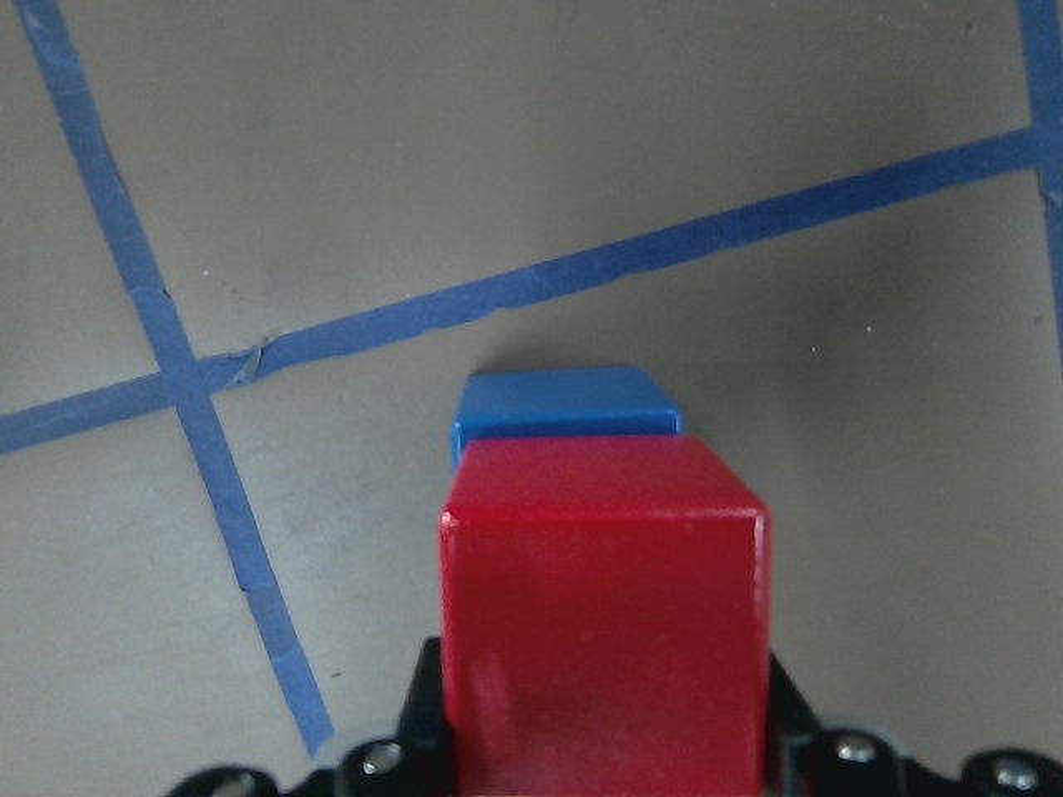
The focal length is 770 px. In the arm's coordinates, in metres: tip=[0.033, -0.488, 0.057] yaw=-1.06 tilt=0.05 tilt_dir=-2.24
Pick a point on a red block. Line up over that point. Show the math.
Red block: pixel (607, 557)
Going straight down, the gripper lands at: (572, 566)
Error right in the image ≈ -0.001 m
Error up in the image ≈ 0.042 m
Image right, in the arm's axes = (cos(yaw), sin(yaw)) = (cos(-1.06), sin(-1.06)) = (0.489, -0.872)
Image up, in the arm's axes = (-sin(yaw), cos(yaw)) = (0.872, 0.489)
Move = error right × image right + error up × image up = -0.001 × (0.489, -0.872) + 0.042 × (0.872, 0.489) = (0.036, 0.021) m
New position = tip + move = (0.033, -0.488) + (0.036, 0.021) = (0.069, -0.467) m
Length of the move = √(0.036² + 0.021²) = 0.042 m
Lined up to begin with (within 0.02 m)? 0.042 ≥ 0.02, so no
